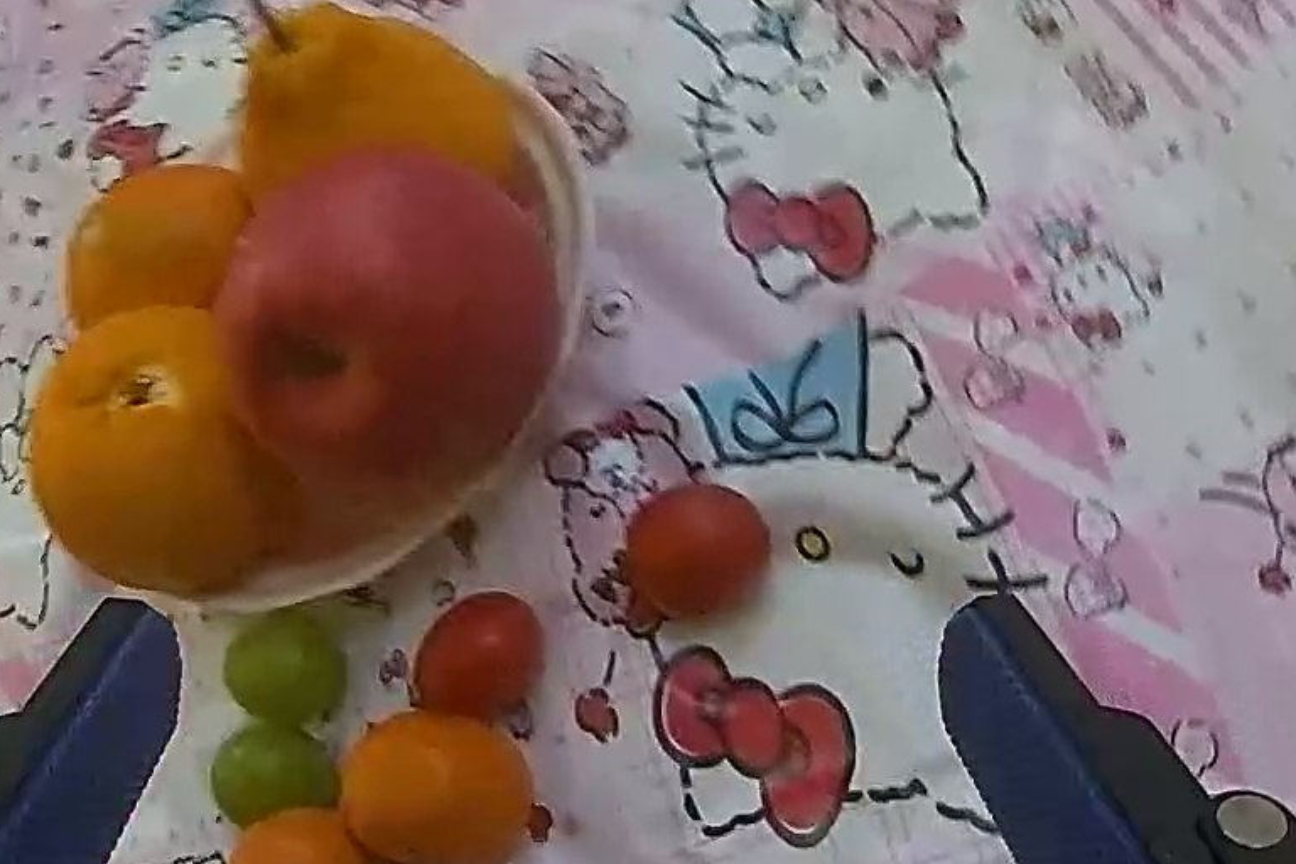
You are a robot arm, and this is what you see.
If the robot kept only the right half of the image, would the red apple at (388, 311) still be visible?
(a) no (b) yes
(a) no
If an object at the centre and the red apple were listed from left to right, would the red apple be listed after or before the centre object?
(a) before (b) after
(a) before
